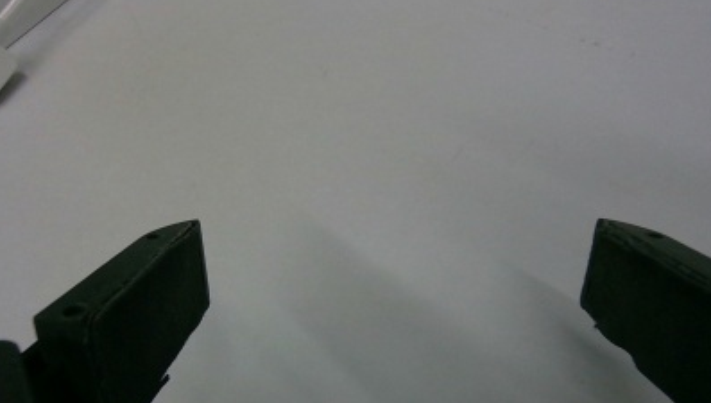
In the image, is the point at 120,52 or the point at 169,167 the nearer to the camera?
the point at 169,167

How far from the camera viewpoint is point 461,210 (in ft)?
0.465

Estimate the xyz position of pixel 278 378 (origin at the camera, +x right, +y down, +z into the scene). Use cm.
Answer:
(-2.4, 5.6, 12.3)

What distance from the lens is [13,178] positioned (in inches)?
7.70

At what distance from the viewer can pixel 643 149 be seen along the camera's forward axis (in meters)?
0.141

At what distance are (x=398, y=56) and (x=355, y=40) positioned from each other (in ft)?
0.090

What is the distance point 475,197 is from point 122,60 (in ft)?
0.707

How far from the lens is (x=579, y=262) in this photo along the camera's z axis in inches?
4.90

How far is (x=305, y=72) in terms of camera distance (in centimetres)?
19.3

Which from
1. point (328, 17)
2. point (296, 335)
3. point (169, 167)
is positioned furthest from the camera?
point (328, 17)

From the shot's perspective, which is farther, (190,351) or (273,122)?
(273,122)

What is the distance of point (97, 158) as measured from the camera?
187 millimetres

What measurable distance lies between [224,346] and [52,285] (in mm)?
84

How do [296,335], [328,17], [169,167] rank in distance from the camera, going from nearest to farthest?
[296,335] < [169,167] < [328,17]

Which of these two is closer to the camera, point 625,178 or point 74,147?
point 625,178

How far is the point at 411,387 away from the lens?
114mm

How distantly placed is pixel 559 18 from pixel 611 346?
0.153 metres

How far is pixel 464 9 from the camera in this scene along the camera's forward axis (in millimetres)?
203

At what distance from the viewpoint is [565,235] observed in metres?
0.130

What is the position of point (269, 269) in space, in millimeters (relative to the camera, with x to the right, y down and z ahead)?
(-32, 25, 143)

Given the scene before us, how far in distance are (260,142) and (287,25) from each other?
3.27 inches

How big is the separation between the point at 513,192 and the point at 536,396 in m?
0.068

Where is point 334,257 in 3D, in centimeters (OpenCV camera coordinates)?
(-0.8, 2.0, 14.1)
